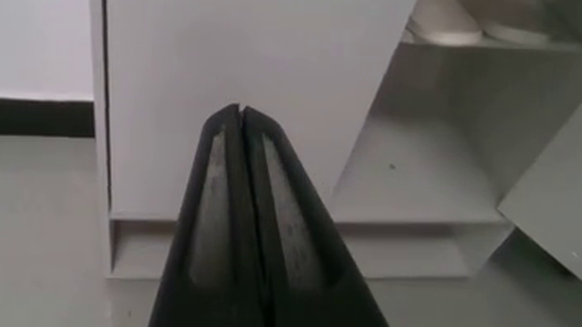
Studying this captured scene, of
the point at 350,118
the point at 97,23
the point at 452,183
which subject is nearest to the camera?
the point at 97,23

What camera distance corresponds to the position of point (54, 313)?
0.622m

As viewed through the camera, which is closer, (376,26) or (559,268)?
(376,26)

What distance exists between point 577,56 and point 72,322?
0.639 m

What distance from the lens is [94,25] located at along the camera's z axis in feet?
1.228

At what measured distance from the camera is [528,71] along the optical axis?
0.693 metres

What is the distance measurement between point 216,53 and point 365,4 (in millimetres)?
121

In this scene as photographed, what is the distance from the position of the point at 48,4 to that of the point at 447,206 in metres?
0.567

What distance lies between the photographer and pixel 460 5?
1.952ft

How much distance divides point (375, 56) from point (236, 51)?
120mm

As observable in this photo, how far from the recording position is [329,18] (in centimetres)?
42.9

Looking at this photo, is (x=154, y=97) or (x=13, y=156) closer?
(x=154, y=97)

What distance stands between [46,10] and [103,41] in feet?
1.116

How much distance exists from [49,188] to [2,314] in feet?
0.646

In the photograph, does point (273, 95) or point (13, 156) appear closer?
point (273, 95)

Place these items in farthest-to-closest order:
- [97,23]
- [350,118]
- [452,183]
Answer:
[452,183], [350,118], [97,23]

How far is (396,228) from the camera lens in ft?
2.703

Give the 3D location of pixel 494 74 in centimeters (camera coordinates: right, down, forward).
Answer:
(26.1, -11.8, 75.4)

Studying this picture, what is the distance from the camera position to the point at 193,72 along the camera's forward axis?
0.434 m

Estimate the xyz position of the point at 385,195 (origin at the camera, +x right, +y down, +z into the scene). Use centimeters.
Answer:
(11.2, 3.8, 69.3)

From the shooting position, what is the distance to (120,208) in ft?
1.768

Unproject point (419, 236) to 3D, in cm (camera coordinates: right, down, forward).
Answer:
(18.1, 10.4, 82.6)

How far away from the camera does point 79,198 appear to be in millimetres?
738
